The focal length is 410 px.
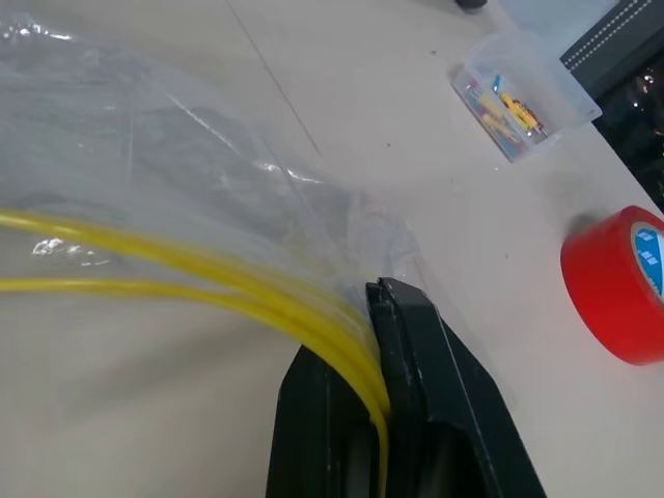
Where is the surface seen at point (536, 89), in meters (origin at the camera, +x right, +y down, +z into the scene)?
(0.212, -0.162, 0.405)

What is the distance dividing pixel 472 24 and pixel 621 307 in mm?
330

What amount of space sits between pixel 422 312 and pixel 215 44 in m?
0.225

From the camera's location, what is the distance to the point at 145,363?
142mm

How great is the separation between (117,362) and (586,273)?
0.981 feet

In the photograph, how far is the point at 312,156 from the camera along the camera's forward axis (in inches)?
8.91

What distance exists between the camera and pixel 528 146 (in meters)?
0.326

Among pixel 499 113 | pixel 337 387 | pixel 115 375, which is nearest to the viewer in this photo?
pixel 337 387

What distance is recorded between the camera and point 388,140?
10.70 inches

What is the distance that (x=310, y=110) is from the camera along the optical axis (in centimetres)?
24.8

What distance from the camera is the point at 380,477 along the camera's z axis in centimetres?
6.0

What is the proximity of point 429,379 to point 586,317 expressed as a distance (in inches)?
11.27

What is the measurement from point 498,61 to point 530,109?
0.191ft

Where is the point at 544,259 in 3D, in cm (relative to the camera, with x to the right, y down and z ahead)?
(16.3, 0.7, 30.3)

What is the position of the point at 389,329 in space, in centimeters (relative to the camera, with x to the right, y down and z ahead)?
(1.1, 1.3, 7.0)

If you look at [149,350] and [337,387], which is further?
[149,350]

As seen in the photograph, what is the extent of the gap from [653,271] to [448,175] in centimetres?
15.7

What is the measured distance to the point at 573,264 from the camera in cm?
30.0

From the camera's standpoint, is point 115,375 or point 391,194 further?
point 391,194

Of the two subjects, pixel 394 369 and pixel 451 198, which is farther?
pixel 451 198

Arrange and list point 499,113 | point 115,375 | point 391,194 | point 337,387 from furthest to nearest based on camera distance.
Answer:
1. point 499,113
2. point 391,194
3. point 115,375
4. point 337,387

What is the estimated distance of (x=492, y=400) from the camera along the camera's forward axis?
0.200ft

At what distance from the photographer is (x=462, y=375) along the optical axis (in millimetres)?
63
